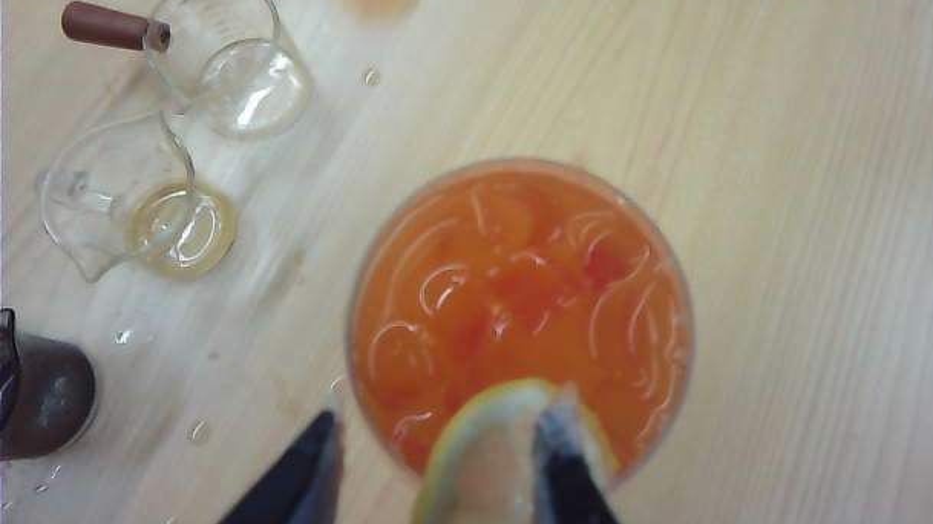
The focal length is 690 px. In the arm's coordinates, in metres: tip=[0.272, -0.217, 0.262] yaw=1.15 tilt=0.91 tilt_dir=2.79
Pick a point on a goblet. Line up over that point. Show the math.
Goblet: at (523, 296)
Going straight down, the gripper lands at: (445, 441)
Offset right in the picture: about 0.009 m
Offset up in the picture: about 0.030 m
Picture right, in the arm's axes = (cos(yaw), sin(yaw)) = (cos(1.15), sin(1.15)) = (0.408, 0.913)
Picture up, in the arm's axes = (-sin(yaw), cos(yaw)) = (-0.913, 0.408)
Move = offset right * picture right + offset up * picture up = 0.009 * (0.408, 0.913) + 0.030 * (-0.913, 0.408) = (-0.024, 0.020) m
Target = tip + move = (0.272, -0.217) + (-0.024, 0.020) = (0.248, -0.197) m
Distance to move = sqrt((-0.024)^2 + 0.020^2) = 0.031 m
Already lined up (within 0.02 m)? 0.031 >= 0.02, so no
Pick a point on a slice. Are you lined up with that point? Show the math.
Slice: at (468, 466)
Going straight down, the gripper lands at: (445, 441)
Offset right in the picture: about 0.003 m
Offset up in the picture: about -0.003 m
Picture right, in the arm's axes = (cos(yaw), sin(yaw)) = (cos(1.15), sin(1.15)) = (0.408, 0.913)
Picture up, in the arm's axes = (-sin(yaw), cos(yaw)) = (-0.913, 0.408)
Move = offset right * picture right + offset up * picture up = 0.003 * (0.408, 0.913) + (-0.003) * (-0.913, 0.408) = (0.004, 0.002) m
Target = tip + move = (0.272, -0.217) + (0.004, 0.002) = (0.276, -0.215) m
Distance to move = sqrt(0.004^2 + 0.002^2) = 0.004 m
Lined up (within 0.02 m)? 0.004 < 0.02, so yes
